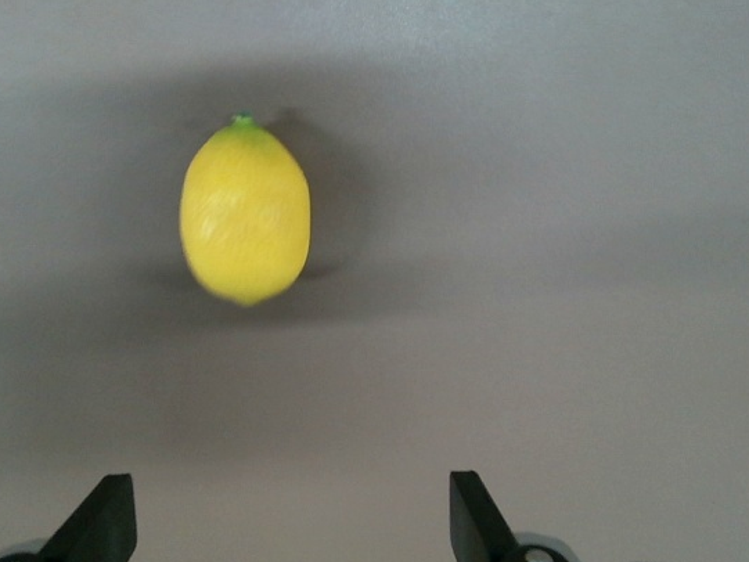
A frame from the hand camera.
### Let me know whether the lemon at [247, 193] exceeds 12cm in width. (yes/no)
No.

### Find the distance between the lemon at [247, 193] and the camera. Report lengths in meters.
I'd estimate 0.246m.

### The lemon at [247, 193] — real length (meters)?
Best guess, 0.096m.

